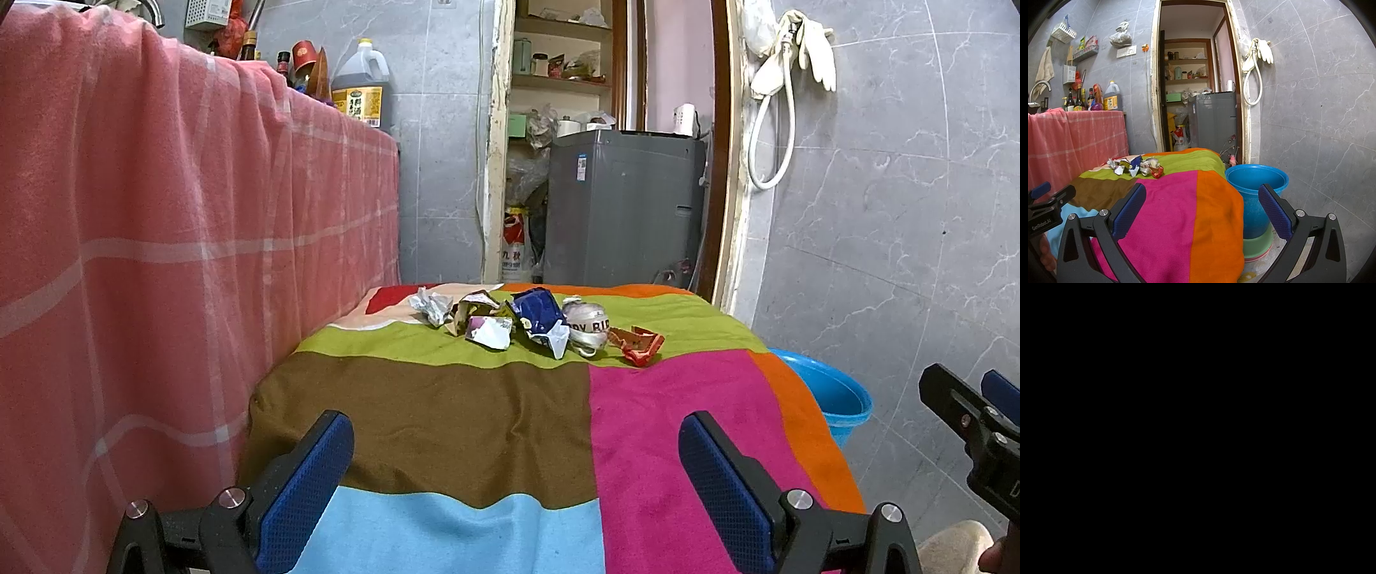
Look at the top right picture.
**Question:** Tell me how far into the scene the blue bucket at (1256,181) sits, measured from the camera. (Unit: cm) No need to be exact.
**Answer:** About 61 cm.

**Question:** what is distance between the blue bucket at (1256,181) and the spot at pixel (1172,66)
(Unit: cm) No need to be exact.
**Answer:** About 221 cm.

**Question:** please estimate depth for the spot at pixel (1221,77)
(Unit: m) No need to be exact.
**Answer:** I'd say 1.90 m.

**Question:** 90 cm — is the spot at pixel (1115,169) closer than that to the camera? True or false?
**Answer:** True.

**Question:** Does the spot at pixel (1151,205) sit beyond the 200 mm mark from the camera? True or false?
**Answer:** True.

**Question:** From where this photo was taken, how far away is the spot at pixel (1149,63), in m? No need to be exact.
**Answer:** The spot at pixel (1149,63) sits about 0.82 m away.

